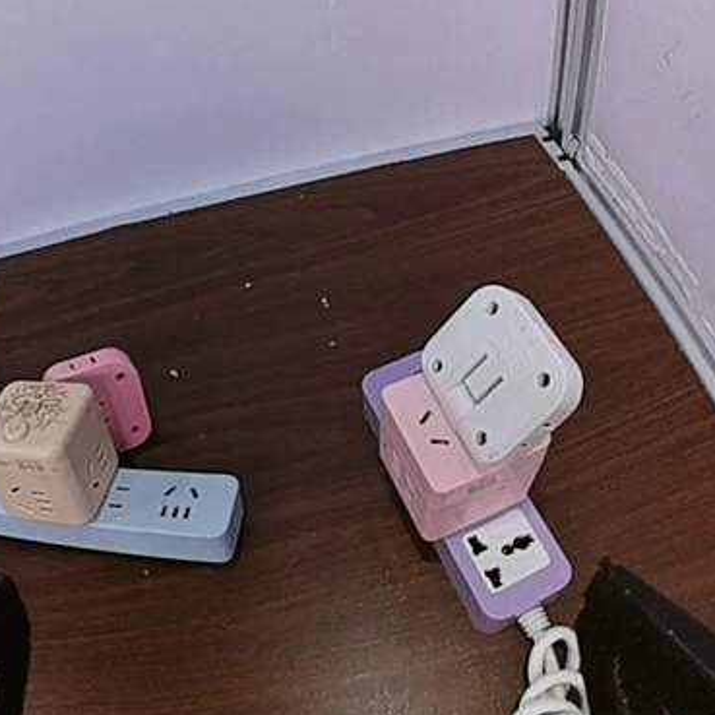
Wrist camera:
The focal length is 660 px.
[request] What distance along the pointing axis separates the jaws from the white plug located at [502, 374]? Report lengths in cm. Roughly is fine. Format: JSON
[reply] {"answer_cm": 15}
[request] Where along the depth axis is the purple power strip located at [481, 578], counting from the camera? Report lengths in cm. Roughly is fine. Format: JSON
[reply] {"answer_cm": 28}
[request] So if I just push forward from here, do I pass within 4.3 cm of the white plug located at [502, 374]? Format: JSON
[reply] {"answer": false}
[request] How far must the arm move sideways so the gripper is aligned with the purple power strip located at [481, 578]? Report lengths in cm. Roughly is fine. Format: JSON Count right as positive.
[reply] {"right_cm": 9}
